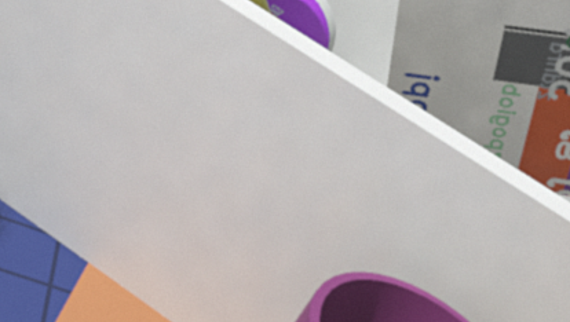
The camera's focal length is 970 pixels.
What's the distance between the point at <492, 231> and the point at <376, 52>?
A: 19.1 inches
B: 34.8 inches
C: 10.5 inches
D: 63.3 inches
C

Is the point at <387, 127> in excess of 5 inches from the lens?
A: No
B: Yes
B

From this vantage point, how far off is the point at <556, 220>?
A: 24.8 inches
B: 11.8 inches
B

Which is at less depth: the point at <493, 270> or the point at <376, 52>?
A: the point at <493, 270>
B: the point at <376, 52>
A

What's the range from the camera to the point at <492, 231>?
A: 12.1 inches
B: 26.5 inches
A

